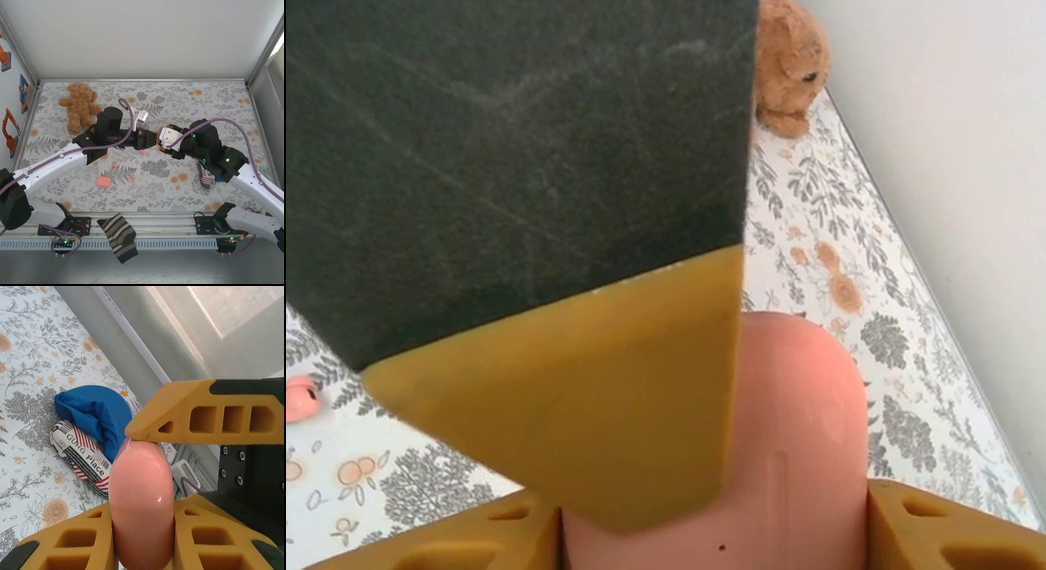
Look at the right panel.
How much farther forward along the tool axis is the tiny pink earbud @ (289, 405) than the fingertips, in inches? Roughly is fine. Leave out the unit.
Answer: 6
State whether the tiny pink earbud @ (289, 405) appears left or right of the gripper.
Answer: left
